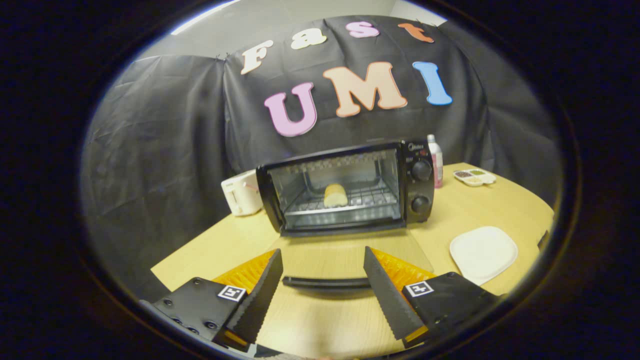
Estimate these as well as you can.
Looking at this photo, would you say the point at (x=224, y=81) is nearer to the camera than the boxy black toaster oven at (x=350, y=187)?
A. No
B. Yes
A.
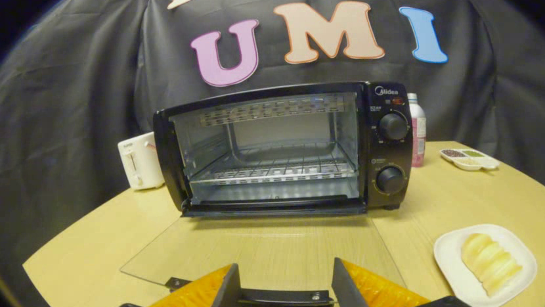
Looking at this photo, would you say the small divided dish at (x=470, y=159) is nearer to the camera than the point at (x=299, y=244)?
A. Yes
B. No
B.
